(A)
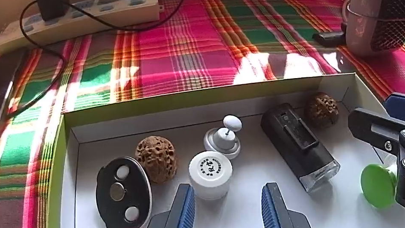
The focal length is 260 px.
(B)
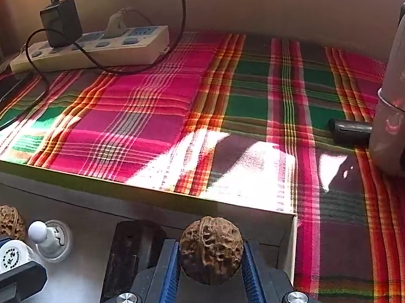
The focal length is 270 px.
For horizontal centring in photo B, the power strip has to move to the right.
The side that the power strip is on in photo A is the left.
